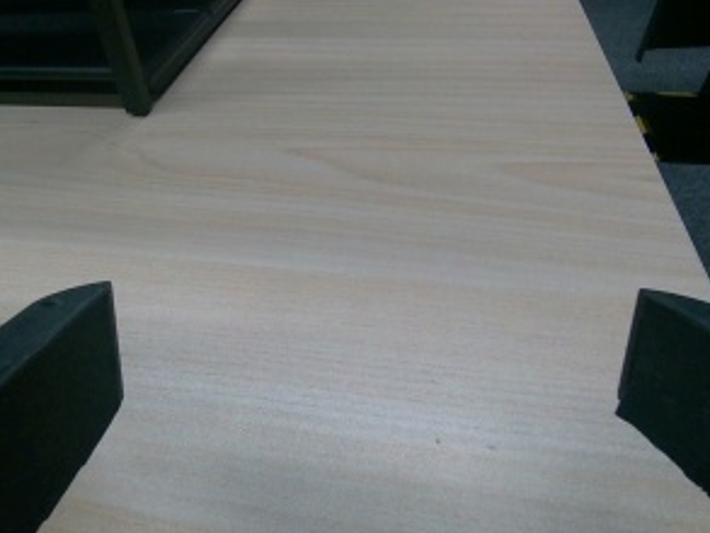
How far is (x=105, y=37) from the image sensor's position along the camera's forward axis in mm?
269

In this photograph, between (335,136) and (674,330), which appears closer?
(674,330)

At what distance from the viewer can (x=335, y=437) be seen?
6.27 inches

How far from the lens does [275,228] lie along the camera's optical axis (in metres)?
0.229

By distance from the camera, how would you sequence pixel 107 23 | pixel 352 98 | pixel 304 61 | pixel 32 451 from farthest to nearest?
pixel 304 61
pixel 352 98
pixel 107 23
pixel 32 451

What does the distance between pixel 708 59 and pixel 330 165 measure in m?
2.168

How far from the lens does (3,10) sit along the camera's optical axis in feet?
1.267

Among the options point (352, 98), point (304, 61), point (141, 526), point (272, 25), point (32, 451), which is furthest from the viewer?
point (272, 25)

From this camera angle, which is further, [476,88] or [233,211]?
[476,88]

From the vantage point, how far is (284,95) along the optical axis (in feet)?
1.039

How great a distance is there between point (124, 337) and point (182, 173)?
10.4 centimetres

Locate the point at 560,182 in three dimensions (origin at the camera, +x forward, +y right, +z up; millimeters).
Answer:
(251, 95, 39)

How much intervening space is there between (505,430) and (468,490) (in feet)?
0.075

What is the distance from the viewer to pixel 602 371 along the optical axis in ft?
0.580

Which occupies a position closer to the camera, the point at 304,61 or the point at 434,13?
the point at 304,61

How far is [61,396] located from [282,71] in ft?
1.012

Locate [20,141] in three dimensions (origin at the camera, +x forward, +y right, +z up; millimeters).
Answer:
(282, -188, 70)

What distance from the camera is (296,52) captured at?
0.363 metres

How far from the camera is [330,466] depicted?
0.501 ft

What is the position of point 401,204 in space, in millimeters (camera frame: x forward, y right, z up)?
(240, 20, 28)

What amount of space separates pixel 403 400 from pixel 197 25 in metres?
0.310

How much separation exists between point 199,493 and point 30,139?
24.0cm

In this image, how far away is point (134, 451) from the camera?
154mm
